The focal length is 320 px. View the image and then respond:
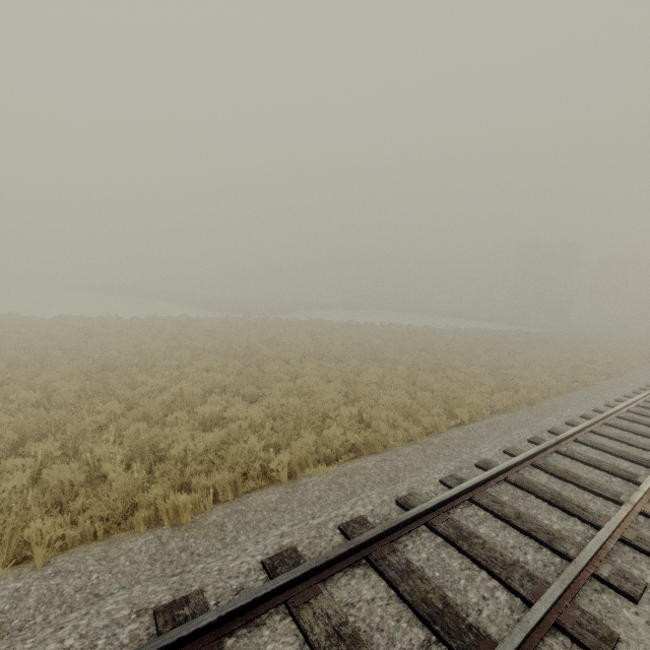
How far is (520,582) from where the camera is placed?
3.61 metres

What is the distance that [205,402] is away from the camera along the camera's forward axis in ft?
32.3

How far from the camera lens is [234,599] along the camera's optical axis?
2.99 meters

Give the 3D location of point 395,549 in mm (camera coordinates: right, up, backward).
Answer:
(855, -2724, -3936)

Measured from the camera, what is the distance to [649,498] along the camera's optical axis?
5391 mm

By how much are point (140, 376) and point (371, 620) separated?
31.8 feet

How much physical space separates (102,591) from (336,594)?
243 centimetres

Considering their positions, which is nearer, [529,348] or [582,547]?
[582,547]

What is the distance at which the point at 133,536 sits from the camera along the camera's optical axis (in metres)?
4.23

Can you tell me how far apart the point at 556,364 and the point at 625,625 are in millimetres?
17416

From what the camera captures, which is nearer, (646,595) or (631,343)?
(646,595)

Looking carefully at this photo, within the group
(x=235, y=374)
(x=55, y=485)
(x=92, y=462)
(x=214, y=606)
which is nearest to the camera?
(x=214, y=606)

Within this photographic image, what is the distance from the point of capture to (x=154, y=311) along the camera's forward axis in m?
34.8

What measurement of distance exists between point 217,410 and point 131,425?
1.92m

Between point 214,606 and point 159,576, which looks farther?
point 159,576

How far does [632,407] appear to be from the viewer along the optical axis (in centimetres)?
1053

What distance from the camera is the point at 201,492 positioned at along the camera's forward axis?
5.31 meters

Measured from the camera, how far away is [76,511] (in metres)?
4.83

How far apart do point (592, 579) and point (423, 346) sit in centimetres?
1697

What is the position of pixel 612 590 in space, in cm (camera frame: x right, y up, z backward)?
(325, -300, -367)

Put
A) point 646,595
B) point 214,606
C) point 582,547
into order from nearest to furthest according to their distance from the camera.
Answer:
1. point 214,606
2. point 646,595
3. point 582,547
